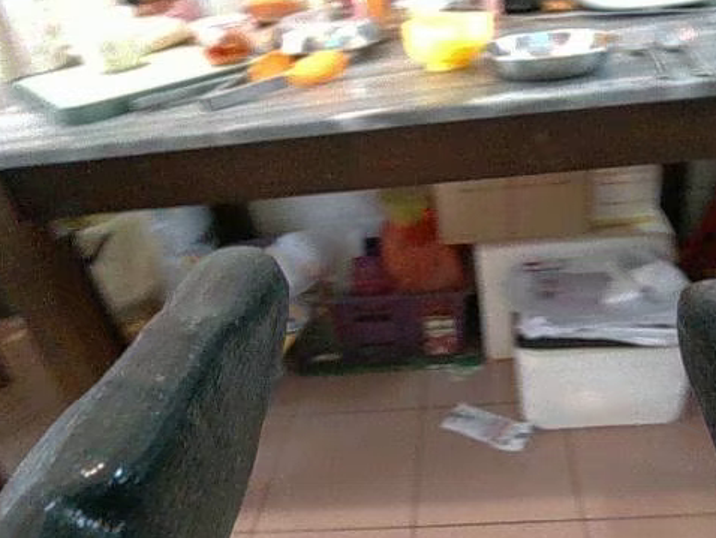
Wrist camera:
Which horizontal direction does the steel bowl at [577, 60] take toward the small yellow bowl at [441, 39] in this image, right or left? Answer: left
In this gripper camera view, is the small yellow bowl at [441, 39] too wide to fit between fingers that open to 0.2 m? Write 1 for yes and 0 for no. Answer: 0
